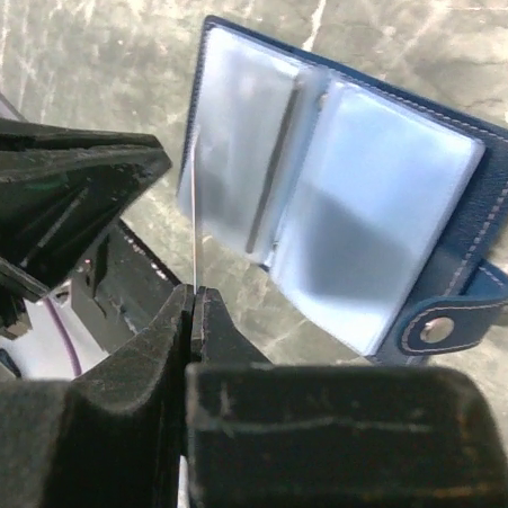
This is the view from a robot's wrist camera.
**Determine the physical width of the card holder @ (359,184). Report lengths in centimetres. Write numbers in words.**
Ten centimetres.

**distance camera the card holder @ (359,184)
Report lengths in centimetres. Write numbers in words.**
Eighteen centimetres.

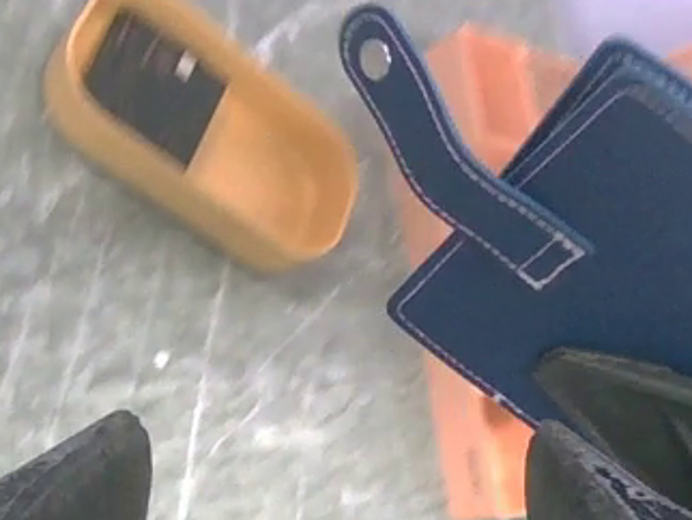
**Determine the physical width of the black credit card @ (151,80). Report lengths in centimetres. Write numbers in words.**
Seven centimetres.

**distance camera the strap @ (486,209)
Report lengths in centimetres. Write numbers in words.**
Twenty-two centimetres.

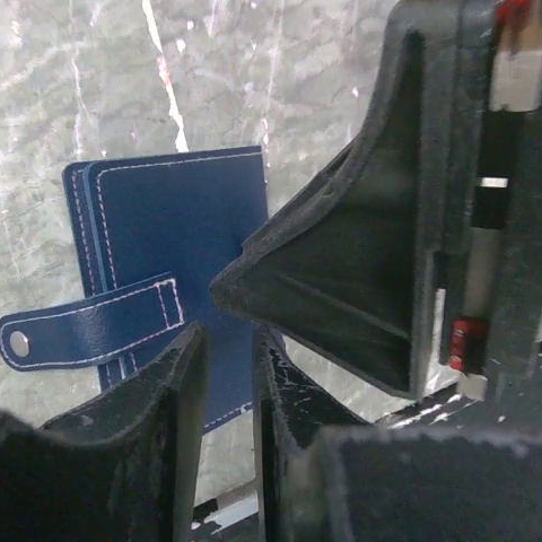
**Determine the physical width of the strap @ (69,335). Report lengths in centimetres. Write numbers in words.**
Two centimetres.

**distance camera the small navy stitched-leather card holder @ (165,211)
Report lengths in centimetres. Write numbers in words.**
Seventeen centimetres.

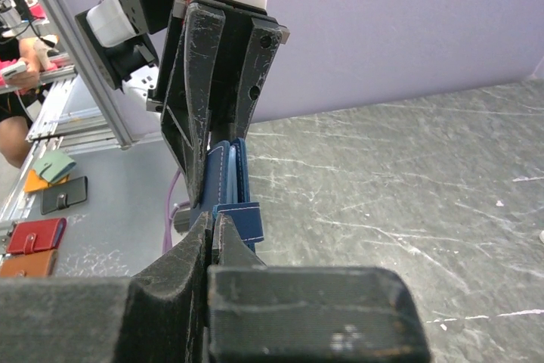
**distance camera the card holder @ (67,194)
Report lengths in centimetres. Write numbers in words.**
Seventy-four centimetres.

